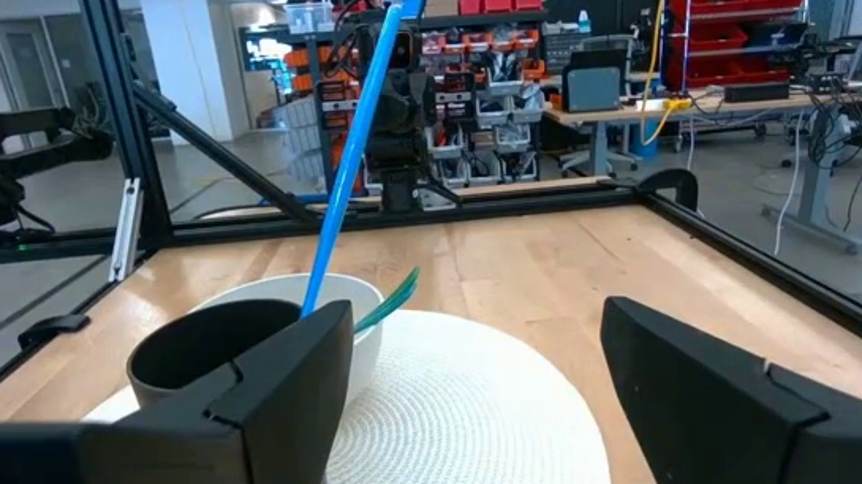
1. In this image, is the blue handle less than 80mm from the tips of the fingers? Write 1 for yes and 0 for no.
0
